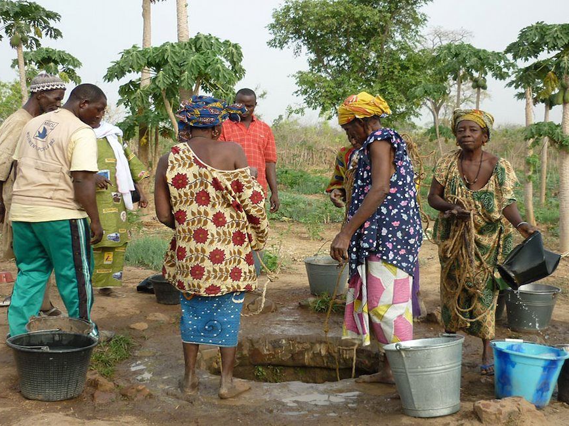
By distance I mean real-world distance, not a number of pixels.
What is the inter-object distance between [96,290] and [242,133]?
204cm

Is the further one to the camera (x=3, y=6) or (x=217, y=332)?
(x=3, y=6)

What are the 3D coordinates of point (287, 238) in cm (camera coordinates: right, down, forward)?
(5, 40, 936)

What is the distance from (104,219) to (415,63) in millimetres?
18622

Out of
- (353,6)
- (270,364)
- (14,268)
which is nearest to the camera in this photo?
(270,364)

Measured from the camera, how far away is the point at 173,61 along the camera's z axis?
908 centimetres

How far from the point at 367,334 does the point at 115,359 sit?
1.73 meters

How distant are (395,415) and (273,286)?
3170 millimetres

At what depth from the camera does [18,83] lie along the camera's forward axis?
22.3 meters

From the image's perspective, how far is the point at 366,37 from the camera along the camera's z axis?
21.8m

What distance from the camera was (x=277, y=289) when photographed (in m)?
6.12

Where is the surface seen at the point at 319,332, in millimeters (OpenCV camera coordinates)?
(276, 949, 4688)

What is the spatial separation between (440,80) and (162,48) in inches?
190

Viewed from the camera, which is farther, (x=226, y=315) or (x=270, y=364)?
(x=270, y=364)

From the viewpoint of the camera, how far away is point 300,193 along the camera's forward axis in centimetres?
1464

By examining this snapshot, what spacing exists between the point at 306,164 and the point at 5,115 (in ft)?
32.2

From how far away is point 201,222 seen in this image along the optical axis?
3279 mm

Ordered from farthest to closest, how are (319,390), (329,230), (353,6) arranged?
(353,6) > (329,230) > (319,390)

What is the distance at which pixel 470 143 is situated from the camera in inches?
152

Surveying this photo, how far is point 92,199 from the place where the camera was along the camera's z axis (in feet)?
11.9

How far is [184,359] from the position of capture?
157 inches

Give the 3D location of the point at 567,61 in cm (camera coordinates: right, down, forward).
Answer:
(324, -174, 675)

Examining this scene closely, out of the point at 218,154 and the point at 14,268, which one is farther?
the point at 14,268
